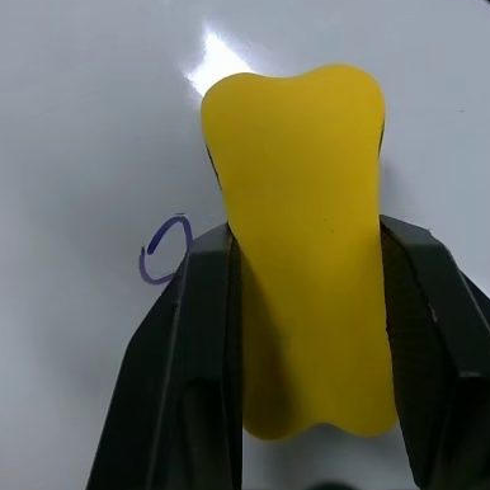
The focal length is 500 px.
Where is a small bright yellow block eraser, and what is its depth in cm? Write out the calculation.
Location: (300, 309)
Endpoints: (291, 77), (309, 427)
Apparent span = √((309 - 291)² + (427 - 77)²) = 350 px
Actual span ≈ 6.5 cm
Distance from the camera = focal length × actual span / apparent span = 500 × 6.5 / 350 = 9.3 cm
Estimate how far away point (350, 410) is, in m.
0.09
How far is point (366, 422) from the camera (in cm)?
8.8
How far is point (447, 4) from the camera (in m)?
0.13
